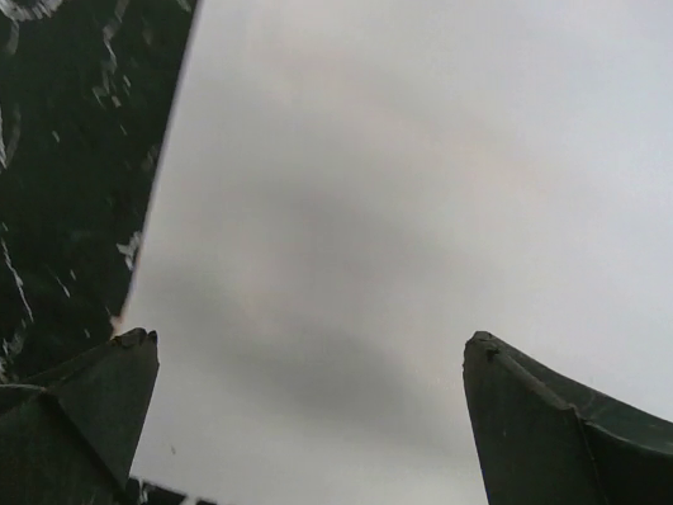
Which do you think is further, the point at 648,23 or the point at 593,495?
the point at 648,23

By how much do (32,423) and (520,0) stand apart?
20.9 centimetres

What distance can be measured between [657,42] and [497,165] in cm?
7.4

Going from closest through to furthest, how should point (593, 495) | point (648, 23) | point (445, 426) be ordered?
point (593, 495) → point (648, 23) → point (445, 426)

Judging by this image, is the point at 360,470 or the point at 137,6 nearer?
the point at 137,6

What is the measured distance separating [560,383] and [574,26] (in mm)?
162

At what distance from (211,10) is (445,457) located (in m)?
0.214

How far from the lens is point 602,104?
0.216 metres

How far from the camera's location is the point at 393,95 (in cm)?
21.8

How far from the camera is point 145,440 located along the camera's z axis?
250 millimetres

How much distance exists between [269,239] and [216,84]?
0.065m

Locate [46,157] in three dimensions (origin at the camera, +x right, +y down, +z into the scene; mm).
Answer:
(-120, -39, 228)

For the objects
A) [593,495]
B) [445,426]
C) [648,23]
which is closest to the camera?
[593,495]

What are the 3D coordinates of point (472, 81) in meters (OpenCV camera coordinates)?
(0.053, -0.066, 0.216)

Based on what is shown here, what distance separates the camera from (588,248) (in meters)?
0.227

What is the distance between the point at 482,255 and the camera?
0.752ft

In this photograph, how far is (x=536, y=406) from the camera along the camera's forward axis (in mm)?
96

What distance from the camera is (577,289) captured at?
23.1 centimetres

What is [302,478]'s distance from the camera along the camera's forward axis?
252mm

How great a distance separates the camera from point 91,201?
0.231 meters

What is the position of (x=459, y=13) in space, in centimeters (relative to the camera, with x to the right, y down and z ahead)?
(4.6, -9.0, 21.1)

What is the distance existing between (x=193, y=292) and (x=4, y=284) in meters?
0.085

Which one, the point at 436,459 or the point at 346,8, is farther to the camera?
the point at 436,459
